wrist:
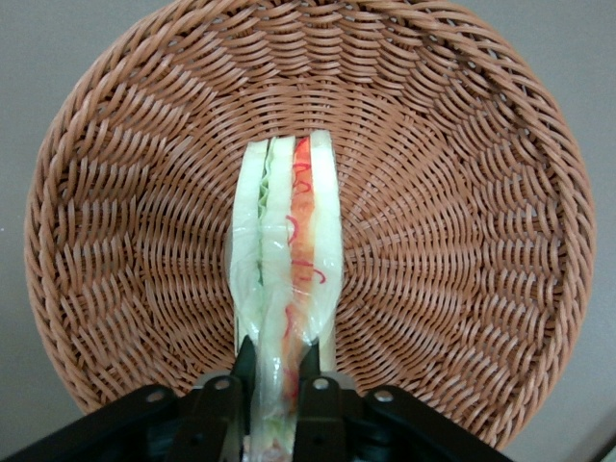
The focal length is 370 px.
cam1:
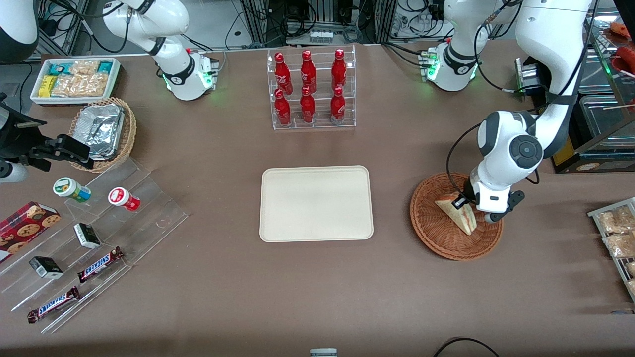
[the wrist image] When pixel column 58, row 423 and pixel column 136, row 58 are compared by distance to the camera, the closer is pixel column 136, row 58.
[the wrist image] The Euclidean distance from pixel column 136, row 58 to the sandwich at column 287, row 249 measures 11.4 centimetres.
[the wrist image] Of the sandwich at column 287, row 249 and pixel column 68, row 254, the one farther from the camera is pixel column 68, row 254.
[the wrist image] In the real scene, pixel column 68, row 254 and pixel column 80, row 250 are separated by 0.7 centimetres, point to point.
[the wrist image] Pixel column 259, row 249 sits 16.5 centimetres from the camera.
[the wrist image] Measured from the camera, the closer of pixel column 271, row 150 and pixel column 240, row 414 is pixel column 240, row 414.
